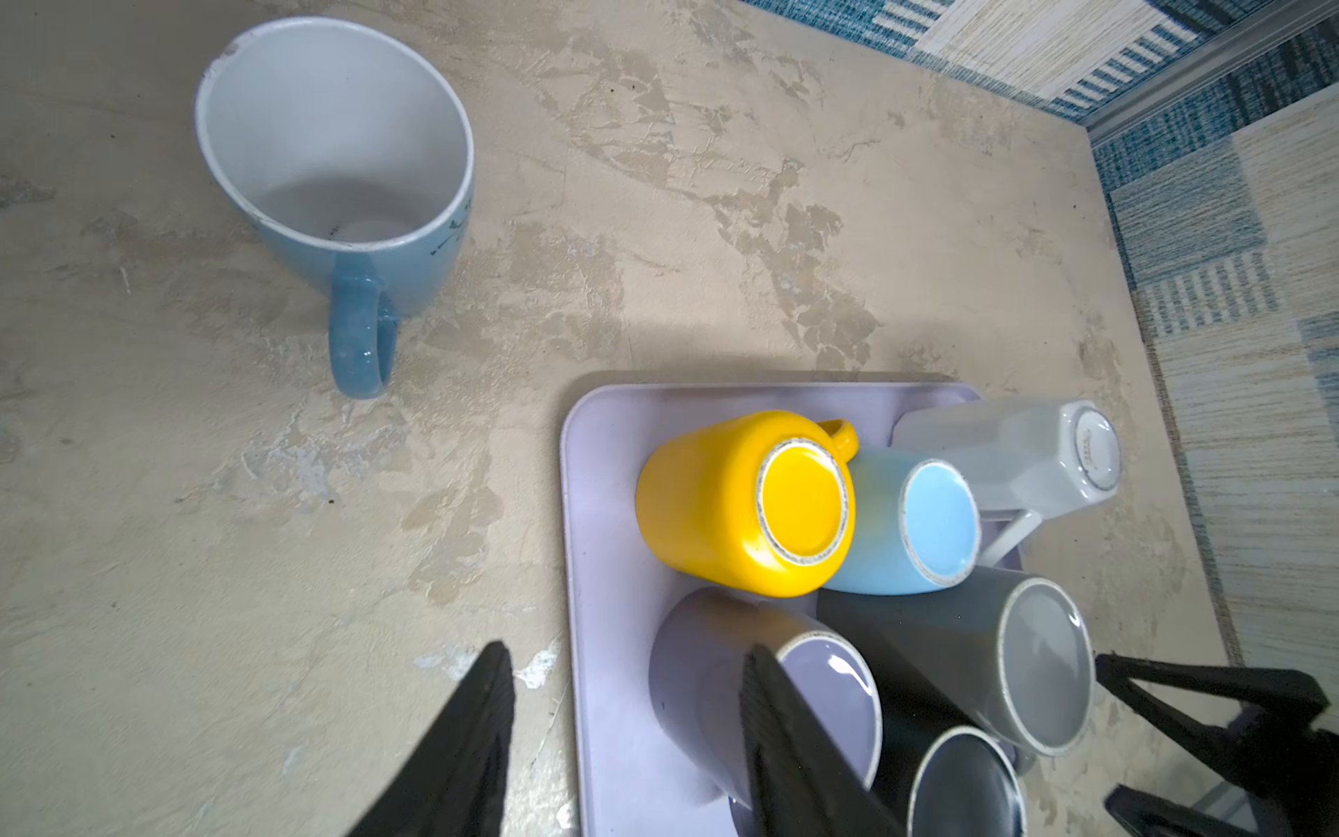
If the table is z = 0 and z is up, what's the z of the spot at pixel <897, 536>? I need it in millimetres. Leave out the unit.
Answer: 104
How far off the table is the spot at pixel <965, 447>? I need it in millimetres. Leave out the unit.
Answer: 61
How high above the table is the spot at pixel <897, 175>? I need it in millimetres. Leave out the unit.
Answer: 0
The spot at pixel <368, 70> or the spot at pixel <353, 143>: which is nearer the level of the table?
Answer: spot at pixel <353, 143>
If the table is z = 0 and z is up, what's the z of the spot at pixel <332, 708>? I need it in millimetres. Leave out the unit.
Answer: 0
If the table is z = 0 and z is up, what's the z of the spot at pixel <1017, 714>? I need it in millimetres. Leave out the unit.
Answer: 116
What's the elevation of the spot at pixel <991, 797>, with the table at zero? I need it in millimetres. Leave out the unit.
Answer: 98
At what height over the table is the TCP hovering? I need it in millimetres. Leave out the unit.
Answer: 175
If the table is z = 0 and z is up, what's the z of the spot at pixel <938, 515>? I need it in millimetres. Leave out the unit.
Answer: 106
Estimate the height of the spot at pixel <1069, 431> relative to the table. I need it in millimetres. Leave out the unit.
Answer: 114
